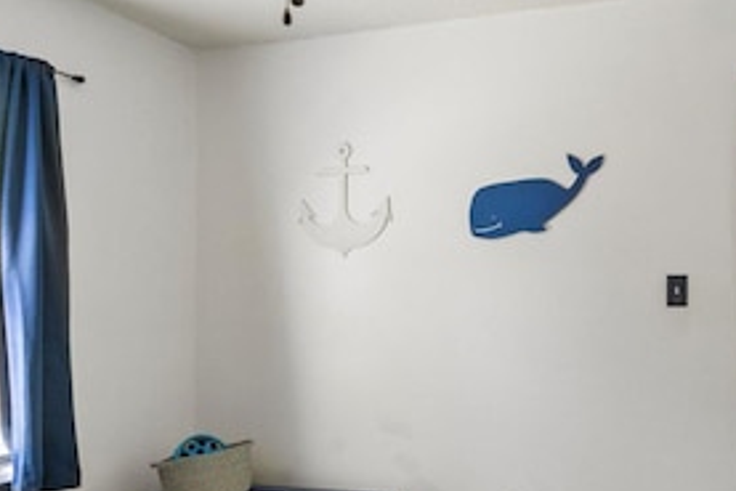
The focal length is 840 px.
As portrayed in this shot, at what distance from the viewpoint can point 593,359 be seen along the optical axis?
128 inches

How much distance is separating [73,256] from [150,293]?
0.45m

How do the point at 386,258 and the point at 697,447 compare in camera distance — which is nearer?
the point at 697,447

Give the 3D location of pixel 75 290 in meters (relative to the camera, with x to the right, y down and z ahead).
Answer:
(-1.11, 0.19, 3.53)

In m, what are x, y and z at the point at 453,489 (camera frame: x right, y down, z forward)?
(0.37, 1.04, 3.49)

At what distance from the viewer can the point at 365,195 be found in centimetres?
379

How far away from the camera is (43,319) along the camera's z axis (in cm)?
329

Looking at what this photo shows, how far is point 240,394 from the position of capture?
4.02m

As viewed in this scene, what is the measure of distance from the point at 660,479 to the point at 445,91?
1846mm

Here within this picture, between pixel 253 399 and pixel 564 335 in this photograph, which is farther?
pixel 253 399

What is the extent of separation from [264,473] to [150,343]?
772 millimetres

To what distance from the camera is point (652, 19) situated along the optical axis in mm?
3213

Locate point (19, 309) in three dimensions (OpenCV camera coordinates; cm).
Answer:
(-120, 24, 323)

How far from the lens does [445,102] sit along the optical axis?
363 centimetres

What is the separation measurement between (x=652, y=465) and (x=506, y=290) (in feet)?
3.02

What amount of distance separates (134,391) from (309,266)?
2.97 ft

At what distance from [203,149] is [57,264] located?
3.48 ft

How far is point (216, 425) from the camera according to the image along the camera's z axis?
4061 mm

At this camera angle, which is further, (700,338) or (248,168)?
(248,168)

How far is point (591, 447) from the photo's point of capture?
322cm

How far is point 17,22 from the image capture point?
3379 millimetres
